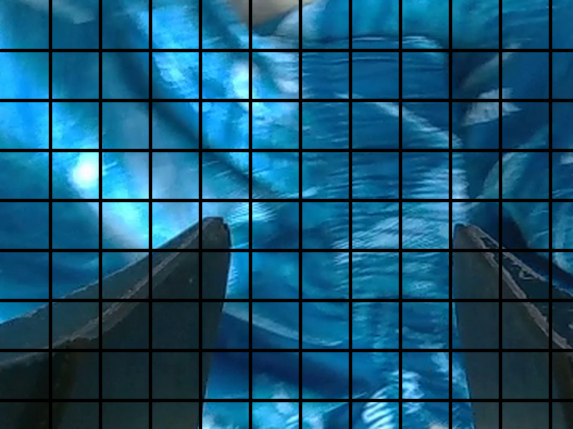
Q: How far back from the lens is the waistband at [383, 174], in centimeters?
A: 17.4
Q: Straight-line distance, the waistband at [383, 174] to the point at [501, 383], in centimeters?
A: 8.6
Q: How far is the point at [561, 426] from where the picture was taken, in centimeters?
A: 6.8
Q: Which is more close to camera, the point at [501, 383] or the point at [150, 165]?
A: point at [501, 383]
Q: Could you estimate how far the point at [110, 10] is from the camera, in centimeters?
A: 16.8
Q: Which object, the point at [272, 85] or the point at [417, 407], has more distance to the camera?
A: point at [417, 407]
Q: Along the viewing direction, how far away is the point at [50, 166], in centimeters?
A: 16.5
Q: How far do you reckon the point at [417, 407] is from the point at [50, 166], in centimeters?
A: 13.0
